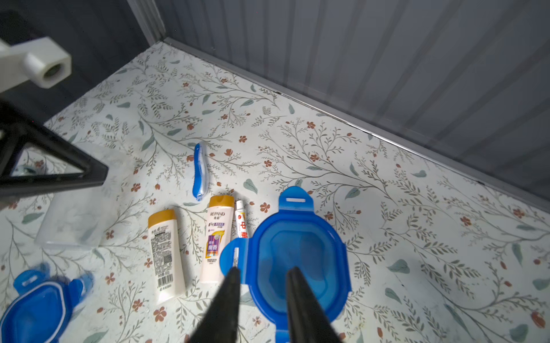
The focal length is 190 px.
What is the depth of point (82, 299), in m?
0.270
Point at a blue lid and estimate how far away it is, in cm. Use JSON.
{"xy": [295, 239], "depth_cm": 17.2}
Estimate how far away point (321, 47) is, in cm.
37.5
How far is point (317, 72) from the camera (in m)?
0.417
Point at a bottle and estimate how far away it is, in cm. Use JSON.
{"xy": [220, 209], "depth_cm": 30.5}
